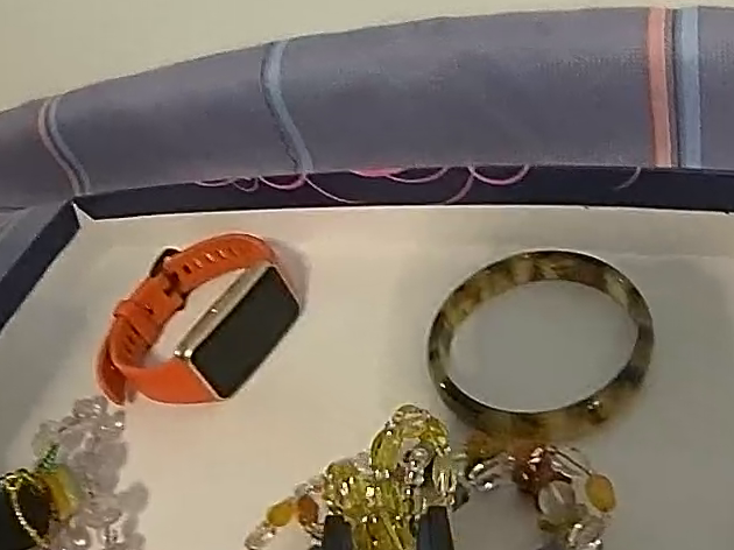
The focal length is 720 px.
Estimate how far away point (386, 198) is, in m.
0.228
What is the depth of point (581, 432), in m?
0.170
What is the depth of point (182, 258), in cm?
25.5
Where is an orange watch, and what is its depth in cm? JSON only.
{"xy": [255, 314], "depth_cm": 22.0}
